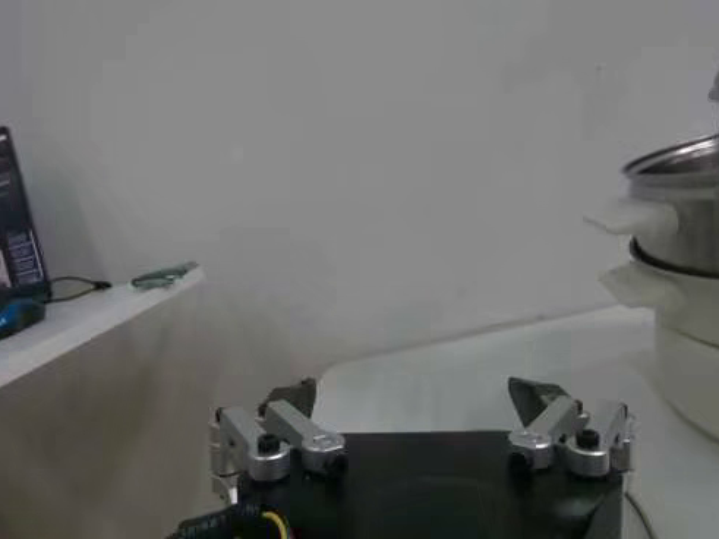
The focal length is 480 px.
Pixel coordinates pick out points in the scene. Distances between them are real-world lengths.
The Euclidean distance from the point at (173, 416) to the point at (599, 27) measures 89 centimetres.
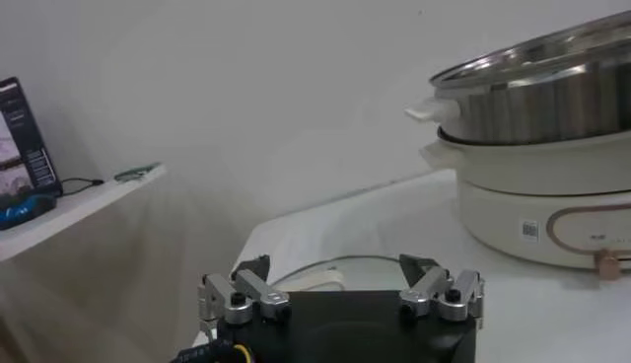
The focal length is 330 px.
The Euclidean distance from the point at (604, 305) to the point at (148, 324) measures 100 centimetres.
